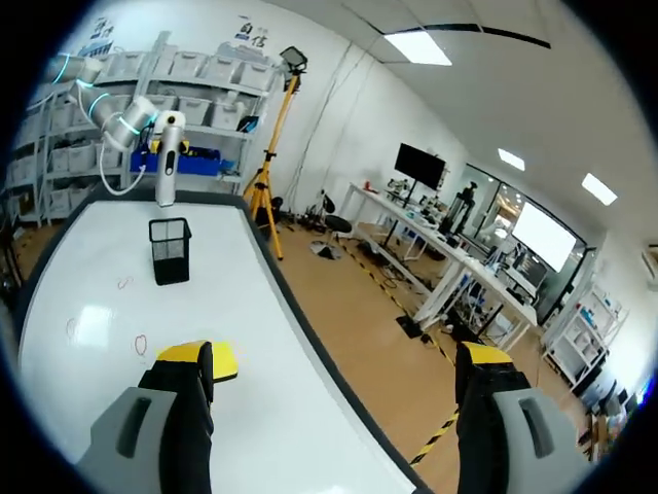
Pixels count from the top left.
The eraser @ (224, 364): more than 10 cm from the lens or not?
Yes
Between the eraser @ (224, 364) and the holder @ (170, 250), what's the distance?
~20 cm
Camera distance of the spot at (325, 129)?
The camera is 243 cm from the spot at (325, 129).
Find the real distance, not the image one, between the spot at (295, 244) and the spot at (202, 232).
Around 179 cm.
